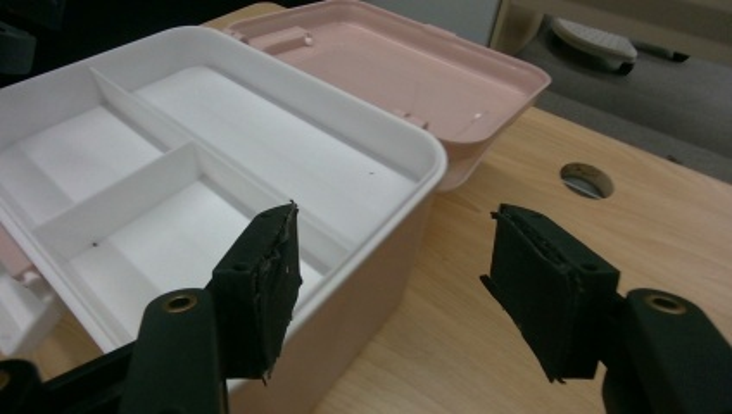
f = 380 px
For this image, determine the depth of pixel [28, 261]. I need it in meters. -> The camera is 0.137 m from pixel [28, 261].
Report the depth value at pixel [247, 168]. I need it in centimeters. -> Maybe 20.6 cm.
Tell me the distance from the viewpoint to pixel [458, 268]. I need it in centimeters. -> 29.0 cm, roughly.
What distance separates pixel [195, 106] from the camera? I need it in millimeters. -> Approximately 241 mm.
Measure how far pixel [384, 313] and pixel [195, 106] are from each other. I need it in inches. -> About 7.1 in apart.
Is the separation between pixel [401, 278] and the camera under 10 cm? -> No
